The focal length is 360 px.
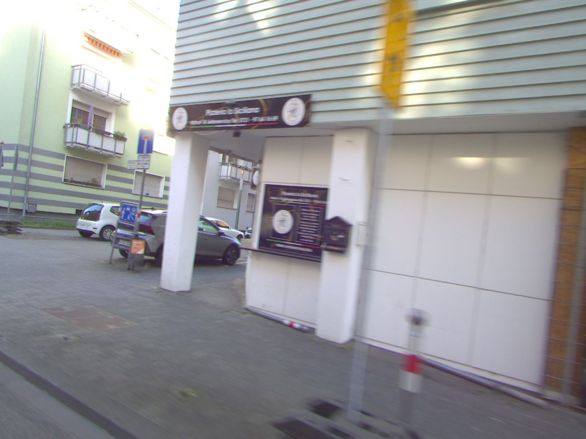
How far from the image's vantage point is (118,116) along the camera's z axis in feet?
67.5

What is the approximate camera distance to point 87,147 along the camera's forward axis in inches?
715

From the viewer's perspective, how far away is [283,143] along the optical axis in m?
6.20

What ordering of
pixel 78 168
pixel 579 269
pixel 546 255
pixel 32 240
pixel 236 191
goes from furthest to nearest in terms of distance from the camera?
1. pixel 236 191
2. pixel 78 168
3. pixel 32 240
4. pixel 546 255
5. pixel 579 269

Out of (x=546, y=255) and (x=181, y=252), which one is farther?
(x=181, y=252)

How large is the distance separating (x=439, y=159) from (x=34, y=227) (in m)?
17.1

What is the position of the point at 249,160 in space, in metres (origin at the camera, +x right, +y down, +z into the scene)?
(-1.08, -1.42, 9.16)

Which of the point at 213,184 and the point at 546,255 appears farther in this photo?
the point at 213,184

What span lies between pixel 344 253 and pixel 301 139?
2120mm

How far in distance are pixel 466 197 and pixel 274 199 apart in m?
3.01

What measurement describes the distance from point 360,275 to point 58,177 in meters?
18.2

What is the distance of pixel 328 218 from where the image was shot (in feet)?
17.1

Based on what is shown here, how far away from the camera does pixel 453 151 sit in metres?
4.79

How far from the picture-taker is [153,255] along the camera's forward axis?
9384 mm

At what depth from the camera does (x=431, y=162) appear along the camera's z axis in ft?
16.2

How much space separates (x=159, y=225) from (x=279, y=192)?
4780 mm

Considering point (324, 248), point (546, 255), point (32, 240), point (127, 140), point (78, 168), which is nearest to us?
point (546, 255)

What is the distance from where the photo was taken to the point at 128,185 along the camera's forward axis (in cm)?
2136

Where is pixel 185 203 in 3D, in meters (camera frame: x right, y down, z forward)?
(-2.00, -0.28, 6.82)

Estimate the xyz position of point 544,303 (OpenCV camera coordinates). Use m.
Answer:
(2.96, 0.95, 4.13)

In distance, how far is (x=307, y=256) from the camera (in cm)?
574

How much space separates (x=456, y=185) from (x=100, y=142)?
1861cm

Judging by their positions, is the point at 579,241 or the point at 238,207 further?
the point at 238,207
